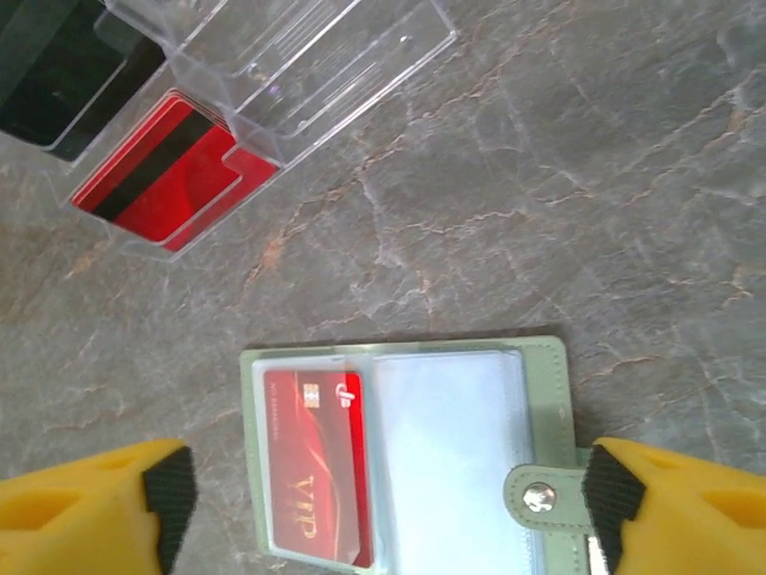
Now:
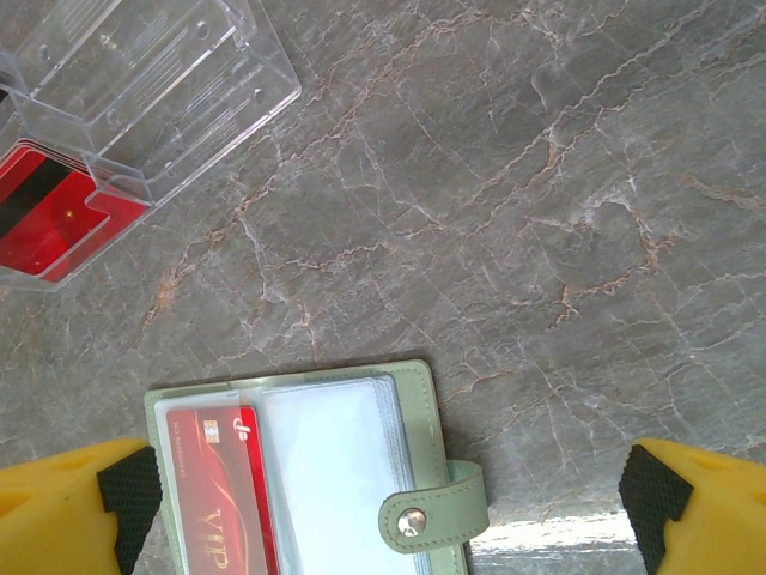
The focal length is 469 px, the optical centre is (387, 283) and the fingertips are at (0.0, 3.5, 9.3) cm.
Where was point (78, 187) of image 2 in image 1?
[217, 142]
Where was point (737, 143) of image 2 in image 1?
out of view
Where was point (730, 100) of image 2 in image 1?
out of view
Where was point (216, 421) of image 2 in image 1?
[317, 384]
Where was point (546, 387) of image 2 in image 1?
[702, 377]
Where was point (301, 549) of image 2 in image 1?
[399, 526]
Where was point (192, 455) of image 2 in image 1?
[287, 418]
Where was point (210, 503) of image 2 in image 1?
[302, 469]
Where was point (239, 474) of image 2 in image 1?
[338, 443]
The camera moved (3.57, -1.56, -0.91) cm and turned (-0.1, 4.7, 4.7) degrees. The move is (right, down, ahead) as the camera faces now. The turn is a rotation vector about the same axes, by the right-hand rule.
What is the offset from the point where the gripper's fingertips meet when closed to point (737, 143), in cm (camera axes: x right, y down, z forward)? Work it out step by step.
In image 1: out of view, so can't triangulate
Estimated depth ≈ 14.5 cm
Right of the camera ≈ 11.0 cm
Down from the camera ≈ -4.4 cm
Offset = (right, down, depth) - fingertips = (11.0, -4.4, 14.5) - (0.0, 3.5, 9.3) = (11.0, -7.9, 5.2) cm
Between the fingers? no
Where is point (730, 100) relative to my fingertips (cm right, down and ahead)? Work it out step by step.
In image 1: out of view, so can't triangulate
Estimated depth ≈ 14.5 cm
Right of the camera = (x - centre x) * depth / focal length = (730 - 387) * 14.5 / 469 = 10.6 cm
Down from the camera = (y - centre y) * depth / focal length = (100 - 283) * 14.5 / 469 = -5.7 cm
Offset = (right, down, depth) - fingertips = (10.6, -5.7, 14.5) - (0.0, 3.5, 9.3) = (10.6, -9.2, 5.2) cm
Between the fingers? no
